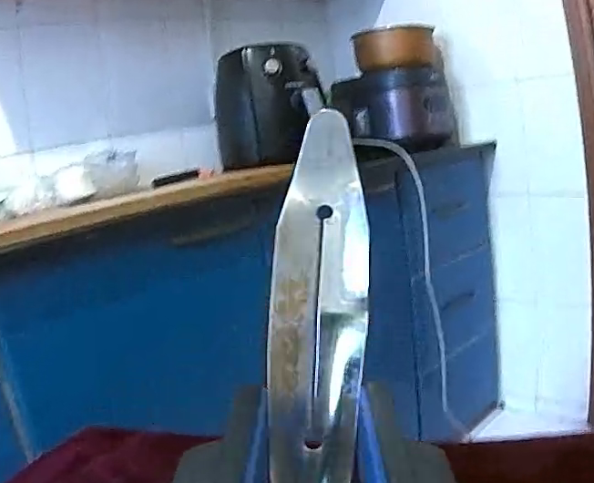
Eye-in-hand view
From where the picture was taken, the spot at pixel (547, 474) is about 0.35 m away.
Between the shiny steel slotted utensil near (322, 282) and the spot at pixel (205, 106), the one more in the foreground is the shiny steel slotted utensil near (322, 282).
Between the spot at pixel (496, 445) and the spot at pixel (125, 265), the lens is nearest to the spot at pixel (496, 445).
